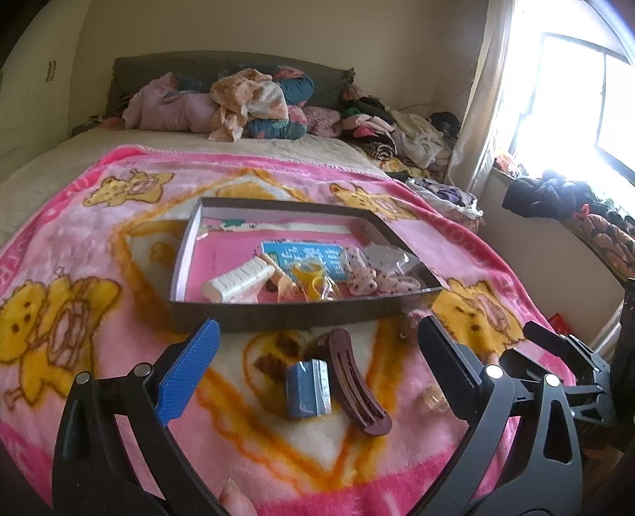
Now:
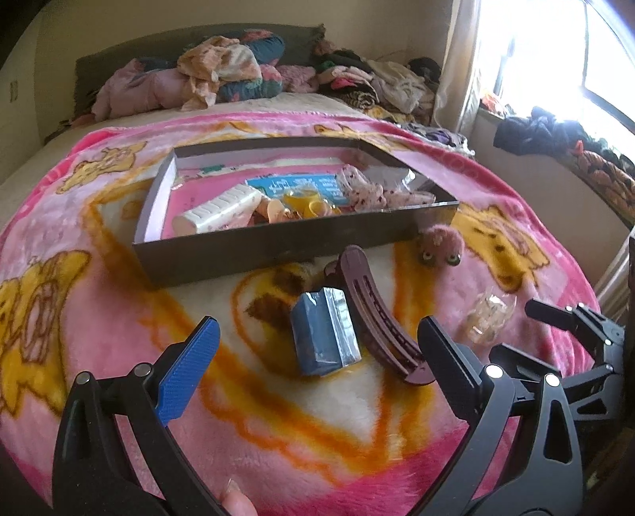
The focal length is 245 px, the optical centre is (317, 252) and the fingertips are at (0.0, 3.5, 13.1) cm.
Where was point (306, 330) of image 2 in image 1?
[295, 386]
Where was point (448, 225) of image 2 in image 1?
[428, 309]
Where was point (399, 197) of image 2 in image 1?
[389, 282]
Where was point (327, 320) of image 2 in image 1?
[311, 382]
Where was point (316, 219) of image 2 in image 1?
[316, 302]
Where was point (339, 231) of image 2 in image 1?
[332, 311]
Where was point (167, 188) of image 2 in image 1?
[192, 239]
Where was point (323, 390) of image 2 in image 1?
[302, 428]
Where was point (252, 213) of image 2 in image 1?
[265, 282]
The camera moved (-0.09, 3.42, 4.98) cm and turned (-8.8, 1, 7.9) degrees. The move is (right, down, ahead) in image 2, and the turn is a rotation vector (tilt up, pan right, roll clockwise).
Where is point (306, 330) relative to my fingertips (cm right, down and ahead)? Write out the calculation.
Same point in image 1: (295, 386)
Lens distortion: too large to triangulate
Depth ≈ 11.8 cm
Right of the camera = (x - centre x) · depth / focal length = (306 - 317) · 11.8 / 245 = -0.5 cm
Down from the camera = (y - centre y) · depth / focal length = (330 - 252) · 11.8 / 245 = 3.8 cm
Offset = (right, down, depth) - fingertips = (-0.5, 3.8, 11.8) - (0.0, 3.5, 13.1) = (-0.5, 0.3, -1.3) cm
If I closed now, would that point be between the fingertips? yes
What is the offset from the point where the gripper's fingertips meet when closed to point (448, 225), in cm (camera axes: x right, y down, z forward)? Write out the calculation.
Same point in image 1: (428, 309)
Lens distortion: too large to triangulate
Depth ≈ 24.3 cm
Right of the camera ≈ 14.6 cm
Down from the camera ≈ -3.0 cm
Offset = (right, down, depth) - fingertips = (14.6, -3.0, 24.3) - (0.0, 3.5, 13.1) = (14.6, -6.5, 11.2) cm
If I closed now, would that point be between the fingertips? no
